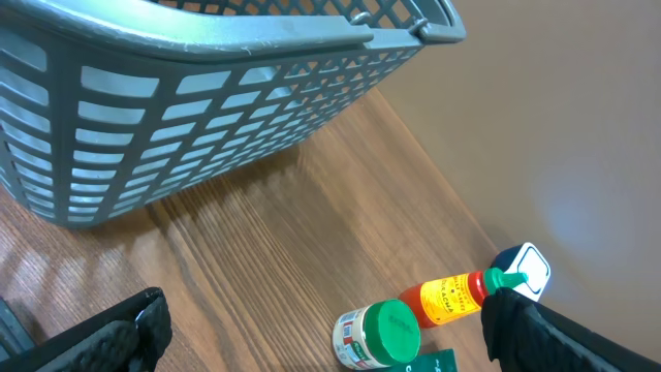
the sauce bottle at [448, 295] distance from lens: 43.8 centimetres
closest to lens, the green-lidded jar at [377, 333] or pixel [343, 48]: pixel [343, 48]
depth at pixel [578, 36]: 58.2 centimetres
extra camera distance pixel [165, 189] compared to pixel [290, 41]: 14.5 centimetres
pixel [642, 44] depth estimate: 54.4 centimetres
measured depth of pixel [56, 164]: 17.7 centimetres
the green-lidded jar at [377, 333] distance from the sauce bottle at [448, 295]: 14.1 centimetres
